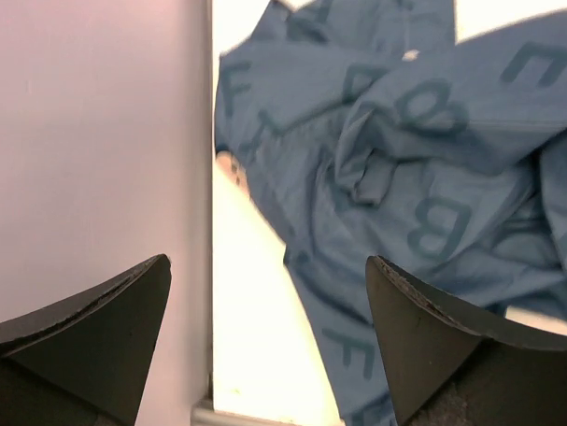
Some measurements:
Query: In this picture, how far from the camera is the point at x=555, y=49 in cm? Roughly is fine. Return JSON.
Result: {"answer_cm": 26}
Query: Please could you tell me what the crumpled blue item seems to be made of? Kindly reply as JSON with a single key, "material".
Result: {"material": "fabric"}
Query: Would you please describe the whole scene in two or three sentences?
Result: A crumpled blue item printed with darker capital letters, such as B, E and F, lies on a bright white surface. A plain, pale greyish-pink surface fills the left side of the view. Two dark gripper fingers reach in from the bottom of the picture.
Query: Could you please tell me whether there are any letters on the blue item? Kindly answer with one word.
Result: Yes
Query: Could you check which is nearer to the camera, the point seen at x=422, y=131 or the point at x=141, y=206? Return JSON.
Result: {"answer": "point seen at x=422, y=131"}
